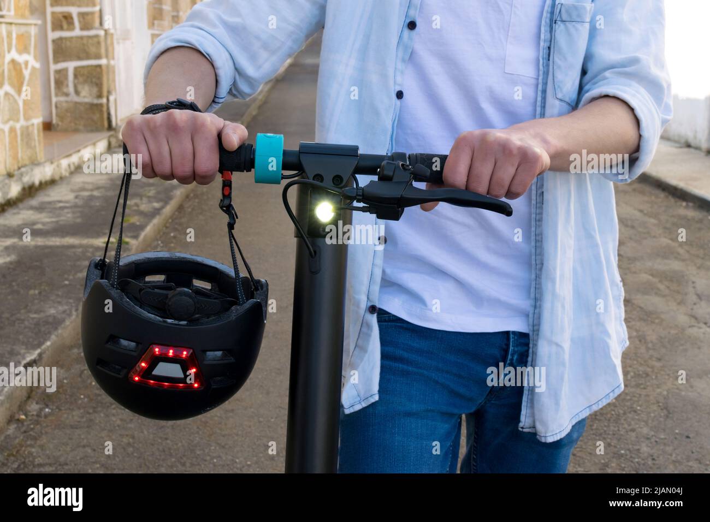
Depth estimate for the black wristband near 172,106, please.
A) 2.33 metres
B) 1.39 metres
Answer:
B)
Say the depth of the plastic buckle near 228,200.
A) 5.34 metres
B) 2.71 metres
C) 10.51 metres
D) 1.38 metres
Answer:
D)
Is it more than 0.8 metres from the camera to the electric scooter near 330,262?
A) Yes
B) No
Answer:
A)
